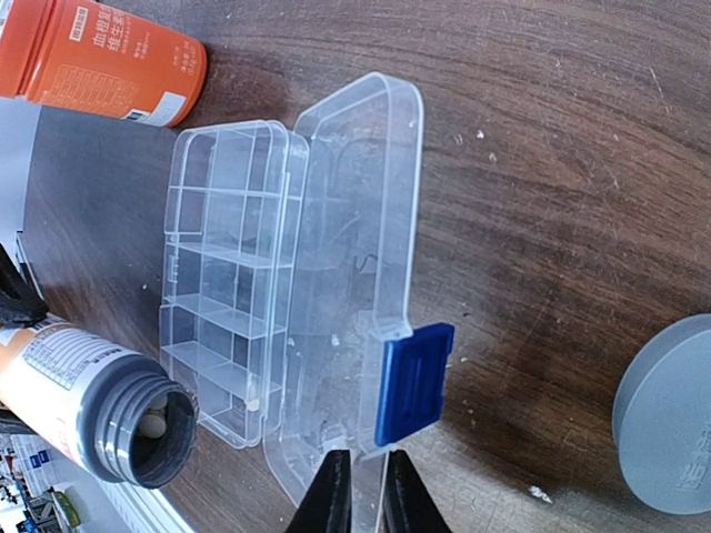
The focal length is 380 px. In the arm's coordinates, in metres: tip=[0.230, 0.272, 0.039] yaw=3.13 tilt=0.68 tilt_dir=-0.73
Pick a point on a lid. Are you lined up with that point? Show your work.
Lid: at (662, 400)
Where the gripper would land if lowered vertically: (367, 465)
Error right in the image: about 0.073 m
Error up in the image: about 0.022 m
Image right, in the arm's axes = (cos(yaw), sin(yaw)) = (cos(3.13), sin(3.13)) = (-1.000, 0.012)
Image up, in the arm's axes = (-sin(yaw), cos(yaw)) = (-0.012, -1.000)
Move = error right * image right + error up * image up = 0.073 * (-1.000, 0.012) + 0.022 * (-0.012, -1.000) = (-0.073, -0.021) m
New position = tip + move = (0.230, 0.272) + (-0.073, -0.021) = (0.157, 0.251) m
Length of the move = sqrt((-0.073)^2 + (-0.021)^2) = 0.076 m
Lined up (within 0.02 m)? 0.076 >= 0.02, so no
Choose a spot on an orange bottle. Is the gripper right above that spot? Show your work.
Orange bottle: at (84, 56)
Where the gripper would land if lowered vertically: (367, 465)
Error right in the image: about -0.106 m
Error up in the image: about 0.144 m
Image right, in the arm's axes = (cos(yaw), sin(yaw)) = (cos(3.13), sin(3.13)) = (-1.000, 0.012)
Image up, in the arm's axes = (-sin(yaw), cos(yaw)) = (-0.012, -1.000)
Move = error right * image right + error up * image up = -0.106 * (-1.000, 0.012) + 0.144 * (-0.012, -1.000) = (0.104, -0.145) m
New position = tip + move = (0.230, 0.272) + (0.104, -0.145) = (0.334, 0.127) m
Length of the move = sqrt(0.104^2 + (-0.145)^2) = 0.178 m
Lined up (within 0.02 m)? 0.178 >= 0.02, so no
